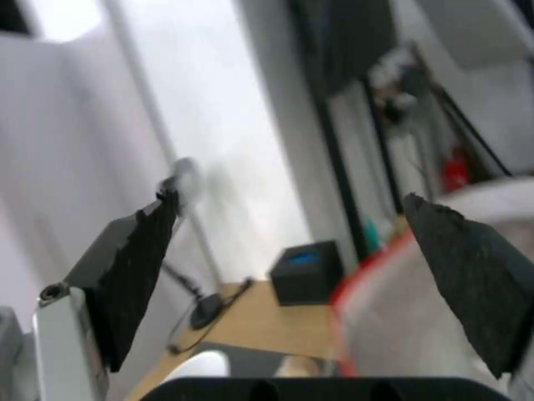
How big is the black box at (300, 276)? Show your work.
Actual size ~ 22.0 cm
Endpoints: (272, 282), (342, 269)
Size in pixels = sqrt((342 - 272)**2 + (282 - 269)**2) = 71 px
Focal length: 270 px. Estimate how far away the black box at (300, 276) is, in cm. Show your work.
Depth = focal length * actual size / size in pixels = 270 * 22.0 / 71 = 83.7 cm
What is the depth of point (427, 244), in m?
0.106
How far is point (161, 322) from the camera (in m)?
1.421
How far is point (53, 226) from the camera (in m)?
1.025
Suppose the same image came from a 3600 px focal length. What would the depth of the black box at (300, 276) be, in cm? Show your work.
Depth = focal length * actual size / size in pixels = 3600 * 22.0 / 71 = 1115.5 cm
